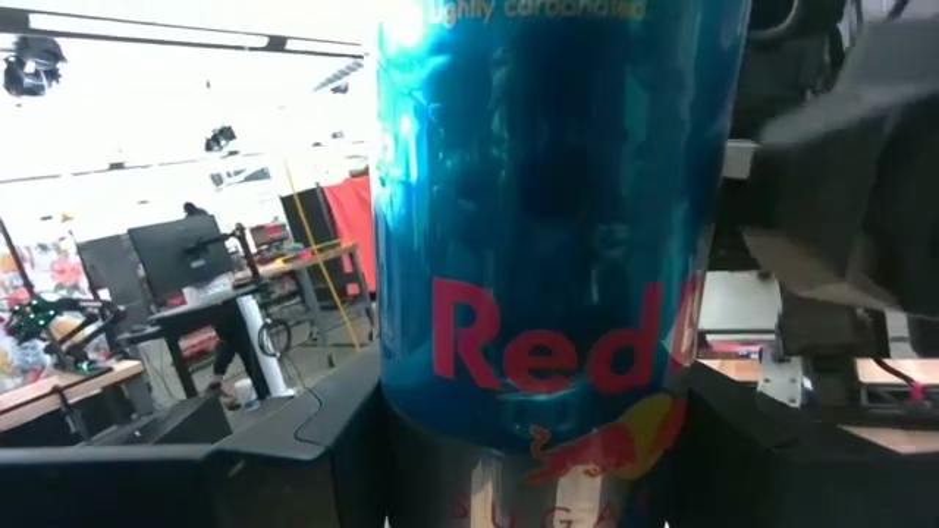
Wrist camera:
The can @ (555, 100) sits 0.07 m from the gripper's fingertips.
